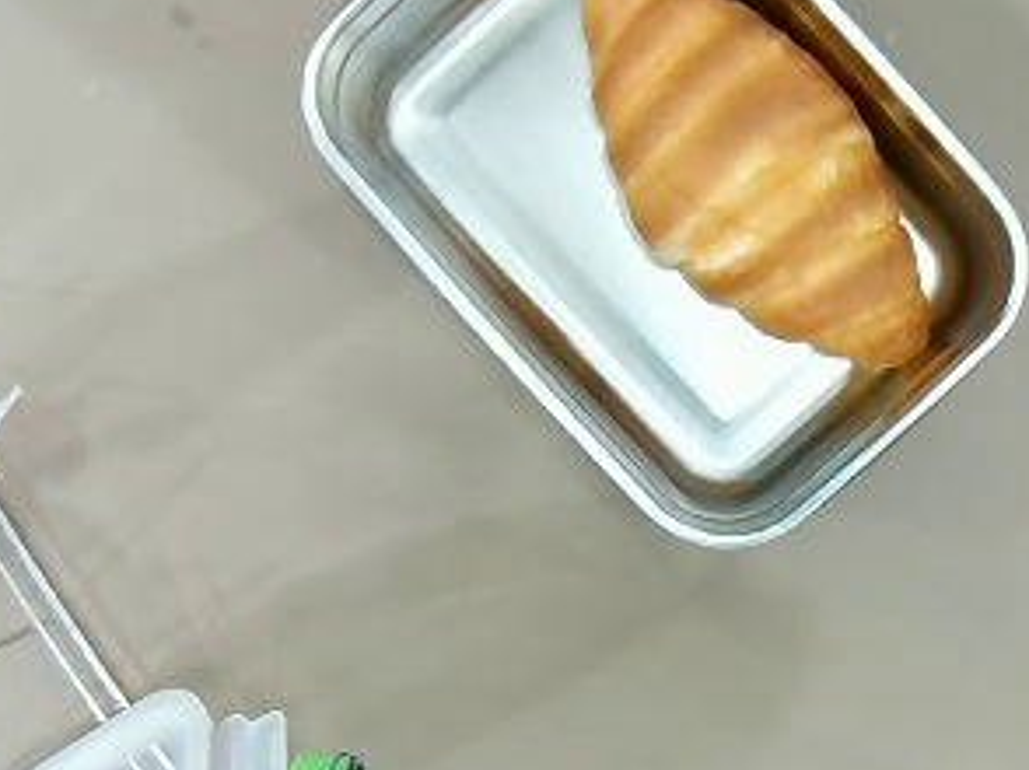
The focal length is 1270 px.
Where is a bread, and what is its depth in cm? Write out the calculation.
Pixel: (743, 159)
Edges: (585, 8), (922, 344)
Size in the image = sqrt((922 - 585)^2 + (344 - 8)^2) = 476 px
True size: about 13.7 cm
Distance = focal length * true size / size in the image = 1270 * 13.7 / 476 = 36.6 cm
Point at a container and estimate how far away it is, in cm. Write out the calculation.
Pixel: (449, 82)
Edges: (488, 341), (846, 16)
Size in the image = sqrt((846 - 488)^2 + (341 - 16)^2) = 484 px
True size: about 13.1 cm
Distance = focal length * true size / size in the image = 1270 * 13.1 / 484 = 34.4 cm
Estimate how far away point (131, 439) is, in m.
0.389
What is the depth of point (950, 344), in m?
0.350
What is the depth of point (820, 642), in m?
0.392
